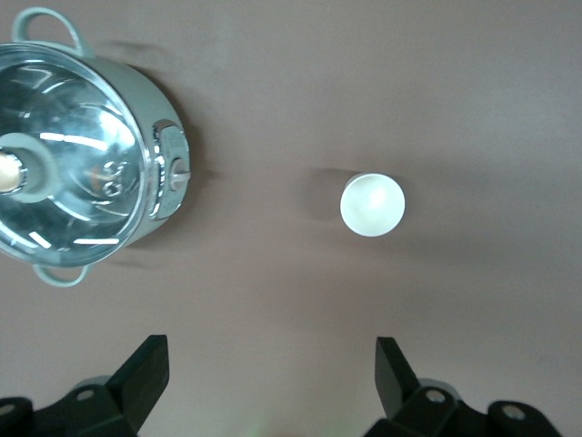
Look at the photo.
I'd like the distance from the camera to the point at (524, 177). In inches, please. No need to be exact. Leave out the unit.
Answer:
19
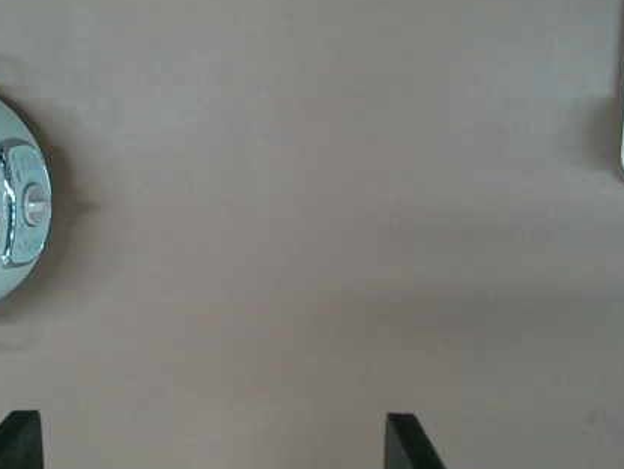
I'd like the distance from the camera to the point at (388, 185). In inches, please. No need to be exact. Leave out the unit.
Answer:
24
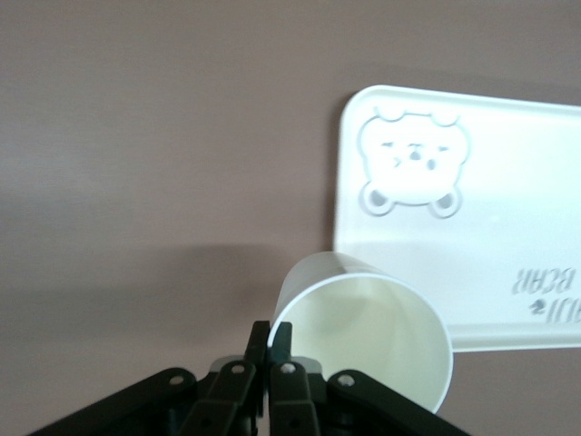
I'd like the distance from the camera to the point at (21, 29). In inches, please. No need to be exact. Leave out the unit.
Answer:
9
